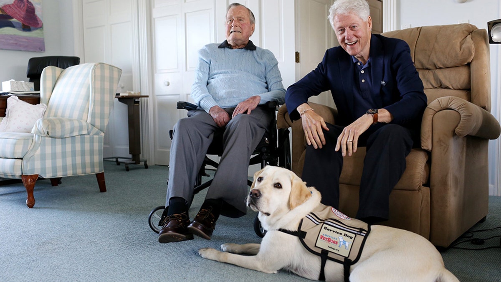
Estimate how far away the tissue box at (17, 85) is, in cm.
367.6
